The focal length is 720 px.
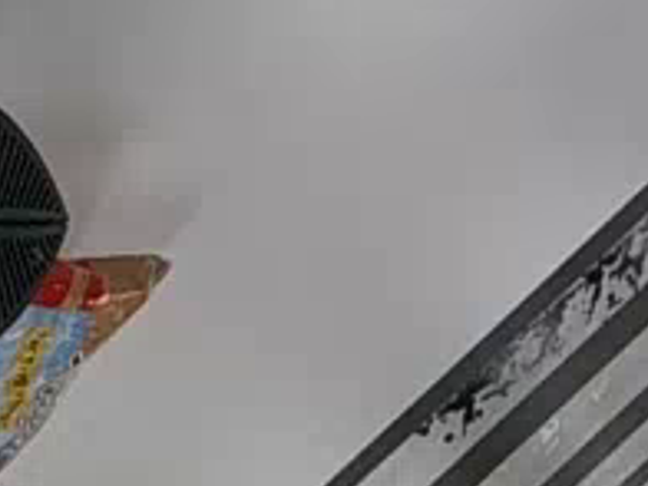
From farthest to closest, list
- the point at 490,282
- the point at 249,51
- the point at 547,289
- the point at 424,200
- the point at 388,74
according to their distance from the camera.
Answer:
the point at 547,289 → the point at 490,282 → the point at 424,200 → the point at 388,74 → the point at 249,51

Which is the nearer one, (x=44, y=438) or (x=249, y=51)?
(x=249, y=51)

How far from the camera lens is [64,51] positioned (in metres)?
0.215

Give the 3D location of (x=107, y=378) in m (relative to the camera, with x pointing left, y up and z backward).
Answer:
(0.094, -0.058, -0.306)

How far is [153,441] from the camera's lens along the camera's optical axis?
348mm

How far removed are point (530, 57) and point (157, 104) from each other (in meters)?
0.188

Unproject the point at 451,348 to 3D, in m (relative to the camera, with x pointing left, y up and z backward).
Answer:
(-0.079, -0.066, -0.459)

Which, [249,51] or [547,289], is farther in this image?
[547,289]

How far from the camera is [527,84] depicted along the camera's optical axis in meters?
0.353

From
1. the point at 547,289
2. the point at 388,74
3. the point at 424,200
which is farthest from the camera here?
the point at 547,289

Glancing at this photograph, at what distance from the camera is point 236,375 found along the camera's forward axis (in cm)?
35.5

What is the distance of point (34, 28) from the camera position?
0.206 metres

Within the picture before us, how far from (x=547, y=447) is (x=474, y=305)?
110.28 inches

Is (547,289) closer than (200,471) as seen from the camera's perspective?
No

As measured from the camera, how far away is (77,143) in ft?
0.774

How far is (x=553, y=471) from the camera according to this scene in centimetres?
322.6

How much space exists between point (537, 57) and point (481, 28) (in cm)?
4.6

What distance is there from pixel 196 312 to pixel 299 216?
0.062 m

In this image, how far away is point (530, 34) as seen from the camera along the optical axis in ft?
1.093

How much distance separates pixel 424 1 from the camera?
287 mm

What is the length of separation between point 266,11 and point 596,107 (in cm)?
22.5

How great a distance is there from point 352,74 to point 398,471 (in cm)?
223.1

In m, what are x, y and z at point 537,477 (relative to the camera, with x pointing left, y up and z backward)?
(-0.904, -1.001, -3.155)
